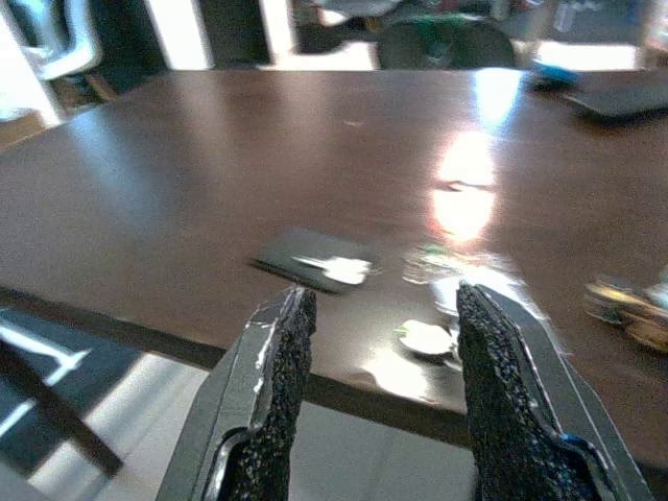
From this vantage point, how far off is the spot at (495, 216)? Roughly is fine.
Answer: Maybe 0.40 m.
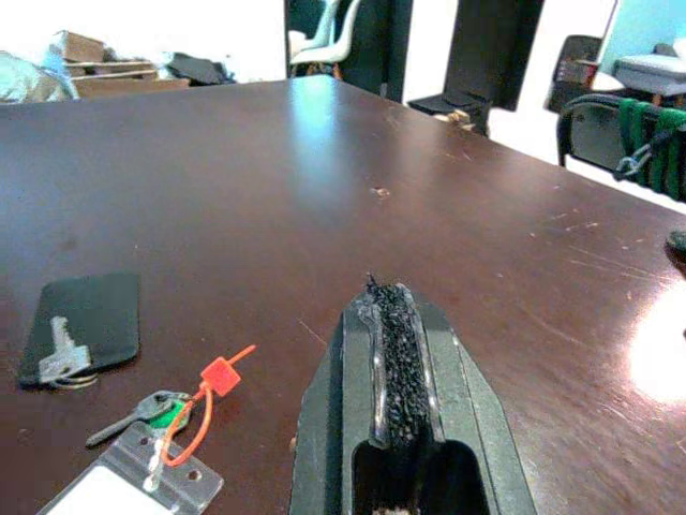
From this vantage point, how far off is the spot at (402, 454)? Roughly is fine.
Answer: Maybe 0.07 m.
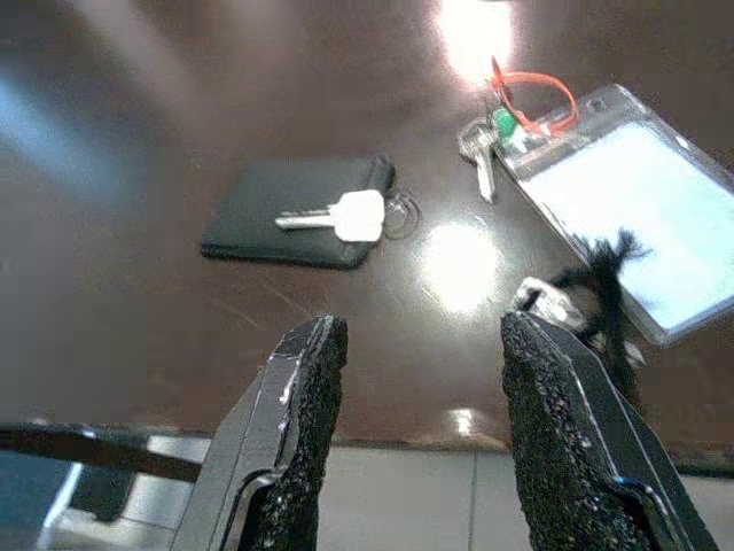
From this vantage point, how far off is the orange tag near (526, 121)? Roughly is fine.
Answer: Maybe 0.21 m.
